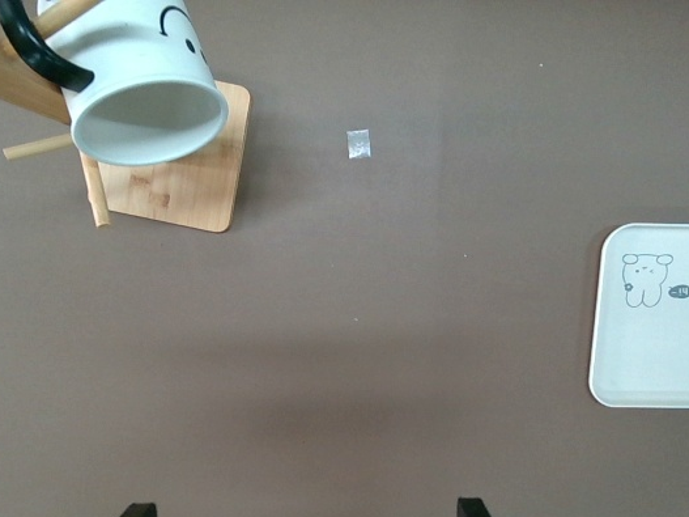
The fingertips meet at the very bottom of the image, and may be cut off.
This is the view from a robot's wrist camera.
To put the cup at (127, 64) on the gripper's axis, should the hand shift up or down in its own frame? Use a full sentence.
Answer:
To aim directly at the cup at (127, 64), the end effector must shift, in its own frame, up.
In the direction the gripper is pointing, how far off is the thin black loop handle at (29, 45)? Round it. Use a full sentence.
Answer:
To be level with the thin black loop handle at (29, 45), the gripper must still advance 4 inches.
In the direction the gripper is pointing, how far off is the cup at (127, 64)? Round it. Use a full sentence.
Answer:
To be level with the cup at (127, 64), the gripper must still advance 5 inches.
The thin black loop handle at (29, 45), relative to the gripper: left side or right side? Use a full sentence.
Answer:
The lateral correction needed for the thin black loop handle at (29, 45) is to the left.
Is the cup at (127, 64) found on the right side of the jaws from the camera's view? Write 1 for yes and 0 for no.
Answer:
0
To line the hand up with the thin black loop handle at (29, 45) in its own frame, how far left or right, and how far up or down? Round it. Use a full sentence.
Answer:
To center the thin black loop handle at (29, 45) on the tool axis, the gripper moves 6 inches left and 8 inches up.
